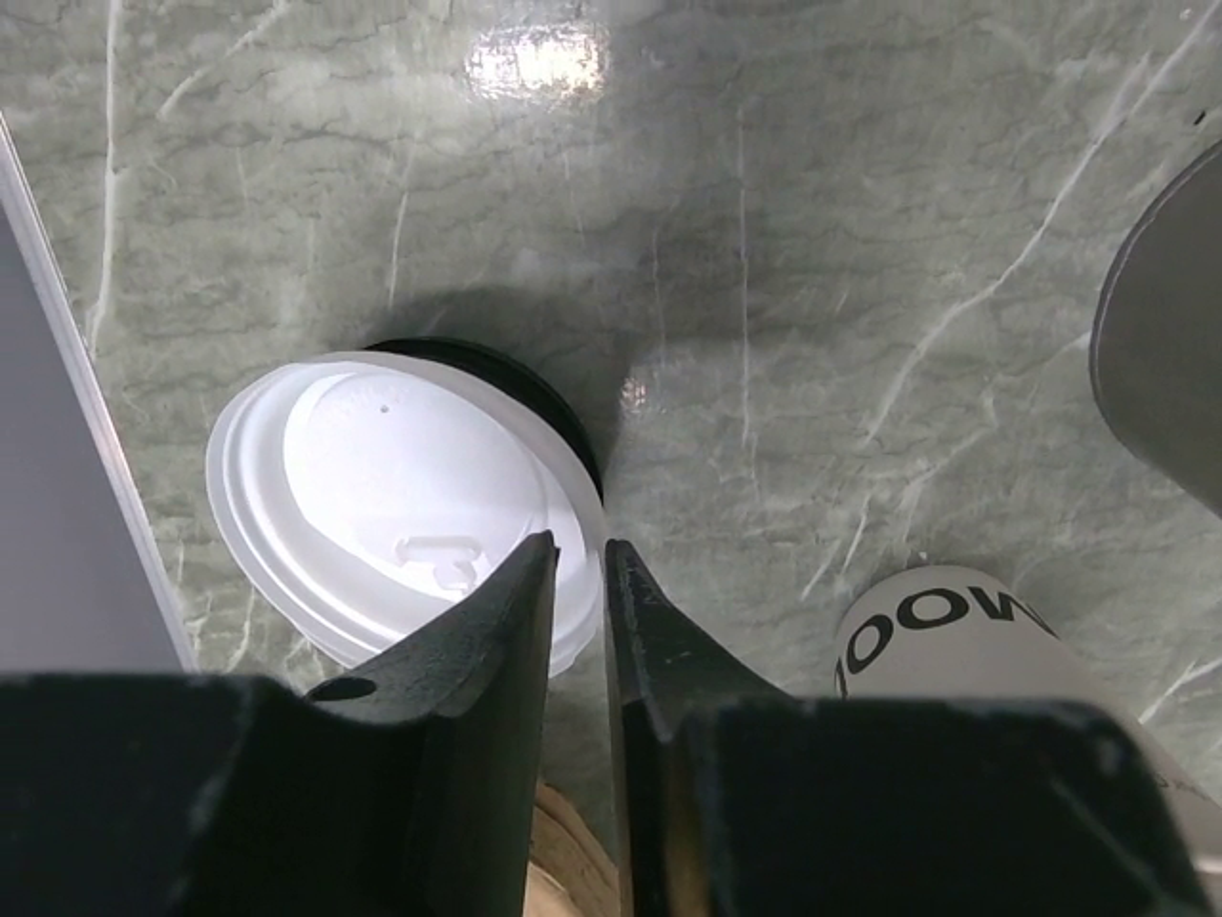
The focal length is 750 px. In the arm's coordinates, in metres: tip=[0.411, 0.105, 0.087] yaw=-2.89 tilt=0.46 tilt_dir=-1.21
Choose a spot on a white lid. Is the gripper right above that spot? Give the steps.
White lid: at (379, 478)
Going straight down, the gripper lands at: (585, 515)
Gap right in the picture ≈ -0.050 m
Gap up in the picture ≈ 0.002 m
Picture right, in the arm's axes = (cos(yaw), sin(yaw)) = (cos(-2.89), sin(-2.89)) = (-0.969, -0.249)
Picture up, in the arm's axes = (-sin(yaw), cos(yaw)) = (0.249, -0.969)
Move = gap right × picture right + gap up × picture up = -0.050 × (-0.969, -0.249) + 0.002 × (0.249, -0.969) = (0.049, 0.011) m
New position = tip + move = (0.411, 0.105) + (0.049, 0.011) = (0.460, 0.116) m
Length of the move = √(0.049² + 0.011²) = 0.050 m
Lined up (within 0.02 m)? 0.050 ≥ 0.02, so no
